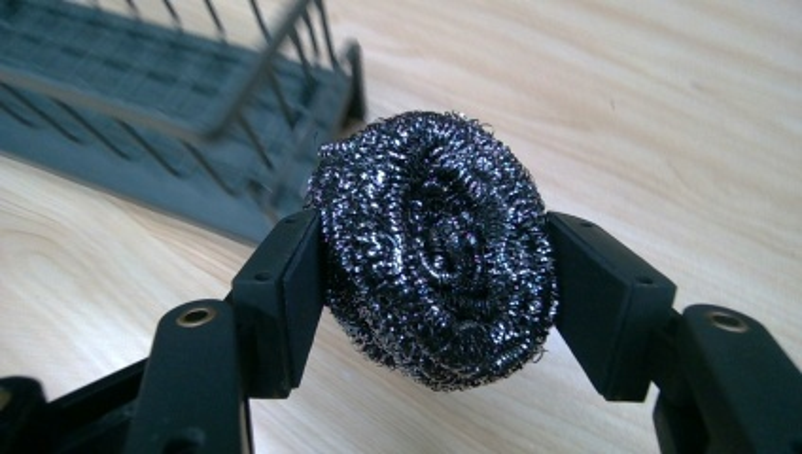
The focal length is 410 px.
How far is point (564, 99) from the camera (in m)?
0.245
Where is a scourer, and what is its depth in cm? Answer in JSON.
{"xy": [441, 286], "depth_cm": 8.3}
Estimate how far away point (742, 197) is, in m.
0.217
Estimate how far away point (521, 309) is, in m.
0.083
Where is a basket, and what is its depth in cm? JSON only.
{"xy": [176, 101], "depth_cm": 20.6}
